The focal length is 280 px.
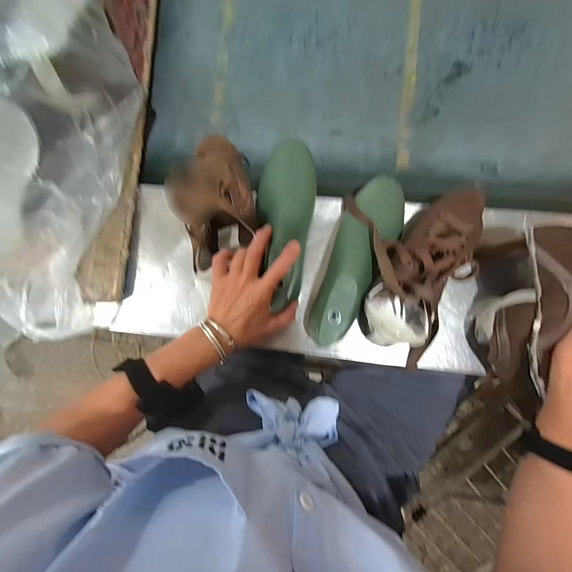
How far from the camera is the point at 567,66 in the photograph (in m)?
0.429

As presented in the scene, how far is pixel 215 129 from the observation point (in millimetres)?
482

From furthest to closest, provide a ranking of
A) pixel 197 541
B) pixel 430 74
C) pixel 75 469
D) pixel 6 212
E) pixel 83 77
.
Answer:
pixel 430 74
pixel 6 212
pixel 83 77
pixel 75 469
pixel 197 541

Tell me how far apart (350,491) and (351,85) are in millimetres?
583

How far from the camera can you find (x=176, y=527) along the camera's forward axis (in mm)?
175

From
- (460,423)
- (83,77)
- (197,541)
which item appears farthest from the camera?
(460,423)

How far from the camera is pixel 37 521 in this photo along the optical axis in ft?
0.539

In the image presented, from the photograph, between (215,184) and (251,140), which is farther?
(251,140)

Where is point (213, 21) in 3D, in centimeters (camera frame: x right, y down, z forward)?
(-12.8, -46.7, 49.5)

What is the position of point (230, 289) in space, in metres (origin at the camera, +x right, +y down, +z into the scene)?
(-0.069, 0.004, 0.347)

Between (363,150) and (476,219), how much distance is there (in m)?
0.206

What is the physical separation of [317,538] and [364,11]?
0.703 meters

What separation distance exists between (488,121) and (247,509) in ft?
1.942

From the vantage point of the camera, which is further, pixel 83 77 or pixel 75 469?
pixel 83 77

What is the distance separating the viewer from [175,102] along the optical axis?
0.495 m

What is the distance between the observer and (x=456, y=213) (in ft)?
1.179

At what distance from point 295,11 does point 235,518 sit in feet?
2.258

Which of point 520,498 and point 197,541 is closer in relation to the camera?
point 197,541

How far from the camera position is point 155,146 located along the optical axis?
482 mm

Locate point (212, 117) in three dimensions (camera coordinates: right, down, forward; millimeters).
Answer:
(-128, -292, 486)

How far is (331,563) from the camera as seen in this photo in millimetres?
179

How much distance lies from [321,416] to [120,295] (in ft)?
1.158

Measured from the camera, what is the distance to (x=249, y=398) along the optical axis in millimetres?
329
